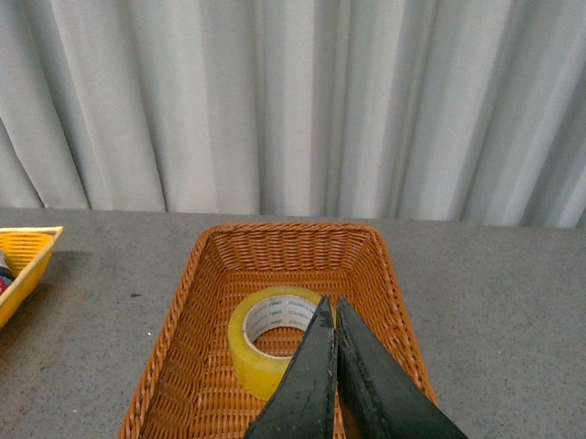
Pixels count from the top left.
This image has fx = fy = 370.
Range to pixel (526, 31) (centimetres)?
About 51.9 centimetres.
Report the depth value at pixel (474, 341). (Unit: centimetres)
About 42.7 centimetres.
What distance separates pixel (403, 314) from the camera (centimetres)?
About 36.9 centimetres.
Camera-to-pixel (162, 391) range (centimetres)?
About 31.4 centimetres.
